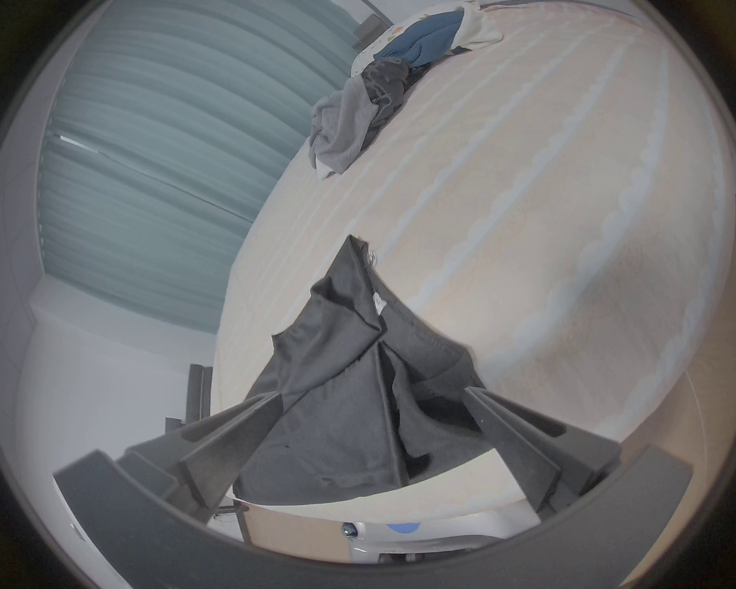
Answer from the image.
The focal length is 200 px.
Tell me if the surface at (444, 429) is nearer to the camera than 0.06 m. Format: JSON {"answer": false}
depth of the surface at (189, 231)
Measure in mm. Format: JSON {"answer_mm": 1278}
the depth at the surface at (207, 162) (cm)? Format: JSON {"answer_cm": 100.8}
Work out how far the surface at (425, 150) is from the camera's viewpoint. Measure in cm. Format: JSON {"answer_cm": 20.5}
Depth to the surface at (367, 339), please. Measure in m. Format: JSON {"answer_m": 0.173}
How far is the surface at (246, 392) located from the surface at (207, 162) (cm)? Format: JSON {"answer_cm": 157.7}
